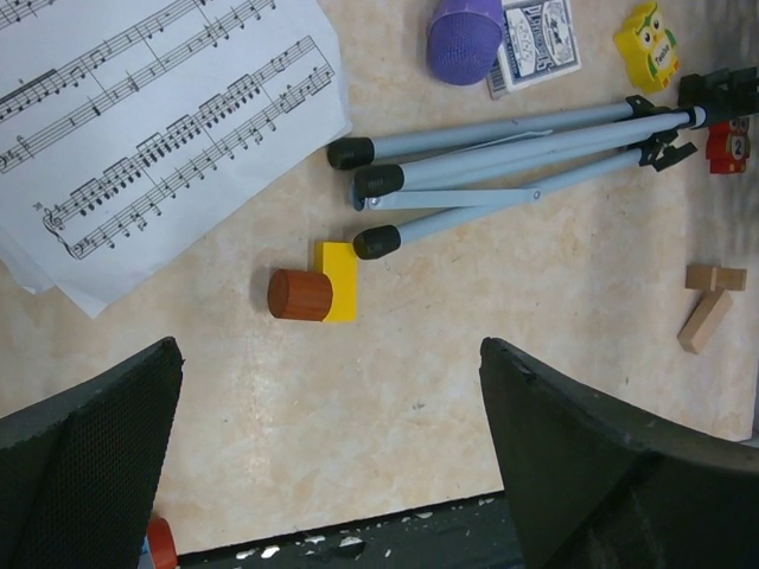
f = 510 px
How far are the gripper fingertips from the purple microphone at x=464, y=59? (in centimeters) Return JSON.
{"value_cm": 26.2}
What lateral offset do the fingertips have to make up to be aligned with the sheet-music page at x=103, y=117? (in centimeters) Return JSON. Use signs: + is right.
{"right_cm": -11.7}
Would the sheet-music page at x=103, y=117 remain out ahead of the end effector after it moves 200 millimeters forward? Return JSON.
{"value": false}
